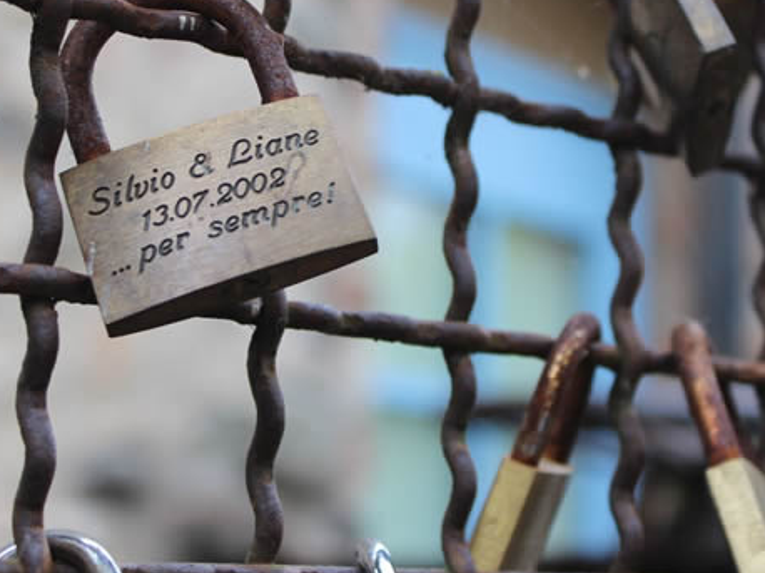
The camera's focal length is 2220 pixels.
measured depth of the padlock located at [209, 184] ... 35.8 centimeters
the spot at pixel [667, 42] camera distance ... 45.7 centimeters
the spot at pixel [126, 299] / the padlock located at [209, 184] distance ... 2.3 centimeters
distance the spot at pixel [117, 254] to the spot at pixel [161, 256] ... 0.7 centimeters
distance camera to the spot at pixel [126, 299] ... 35.4 centimeters
measured depth of the spot at pixel [161, 256] ... 35.5 centimeters
